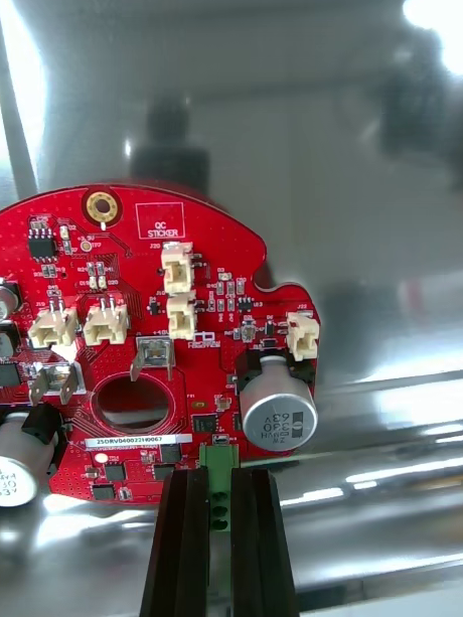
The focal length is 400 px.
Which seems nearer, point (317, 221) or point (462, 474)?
point (317, 221)

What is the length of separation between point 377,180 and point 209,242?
0.169ft

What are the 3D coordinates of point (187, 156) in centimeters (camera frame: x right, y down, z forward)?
(-1.1, -3.8, 9.8)

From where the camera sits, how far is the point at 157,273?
0.093 m

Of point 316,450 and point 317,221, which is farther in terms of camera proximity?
point 316,450

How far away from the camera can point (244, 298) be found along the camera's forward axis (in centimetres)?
9.8

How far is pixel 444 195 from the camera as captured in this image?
0.111m

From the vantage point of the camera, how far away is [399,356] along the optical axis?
0.415 ft

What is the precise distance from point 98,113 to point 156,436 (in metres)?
0.086

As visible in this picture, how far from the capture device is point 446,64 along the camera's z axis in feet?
0.325

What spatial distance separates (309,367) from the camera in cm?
10.1

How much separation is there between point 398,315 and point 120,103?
0.320 feet

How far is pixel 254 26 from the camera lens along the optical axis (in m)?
0.090

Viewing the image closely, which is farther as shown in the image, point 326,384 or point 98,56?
point 326,384

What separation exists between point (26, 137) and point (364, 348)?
11.0cm

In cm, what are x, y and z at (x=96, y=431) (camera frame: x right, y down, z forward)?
(-3.8, 3.4, 11.0)

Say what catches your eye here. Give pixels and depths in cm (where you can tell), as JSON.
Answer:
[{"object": "green plug", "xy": [219, 461]}, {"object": "red board", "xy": [143, 288], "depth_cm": 9.4}]

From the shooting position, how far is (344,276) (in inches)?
4.52
